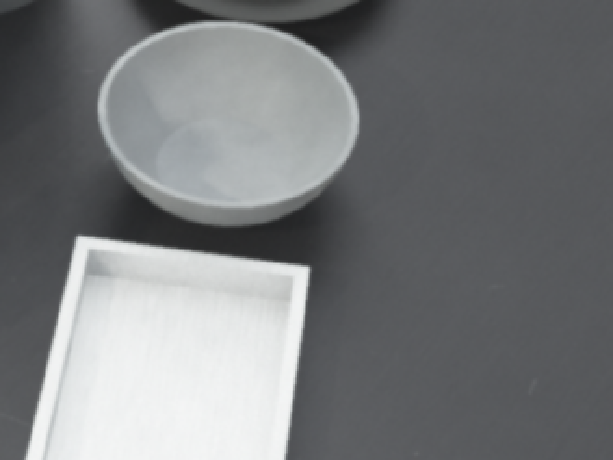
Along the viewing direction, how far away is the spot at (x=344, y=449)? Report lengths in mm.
979 mm.
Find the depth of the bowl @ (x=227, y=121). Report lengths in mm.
1093 mm.
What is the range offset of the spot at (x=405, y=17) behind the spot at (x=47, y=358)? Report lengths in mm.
161 mm.
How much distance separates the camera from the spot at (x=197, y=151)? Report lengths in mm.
1080 mm.
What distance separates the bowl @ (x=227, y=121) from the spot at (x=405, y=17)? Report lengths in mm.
120 mm.
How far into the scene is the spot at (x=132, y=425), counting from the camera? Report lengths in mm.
973 mm.
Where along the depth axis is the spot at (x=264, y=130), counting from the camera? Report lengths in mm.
1091 mm.
